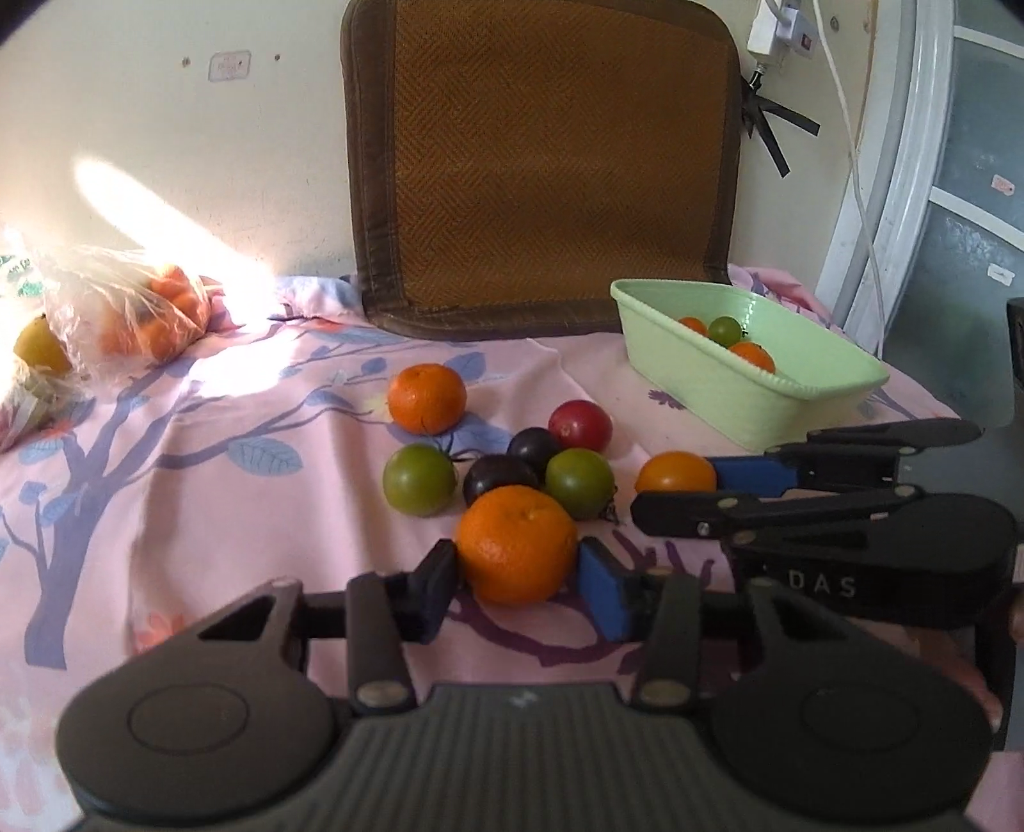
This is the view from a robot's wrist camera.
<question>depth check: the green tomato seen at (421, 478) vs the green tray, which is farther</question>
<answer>The green tray.</answer>
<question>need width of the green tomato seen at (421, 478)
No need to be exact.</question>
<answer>0.03m.</answer>
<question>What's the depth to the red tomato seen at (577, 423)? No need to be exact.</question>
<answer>0.21m.</answer>
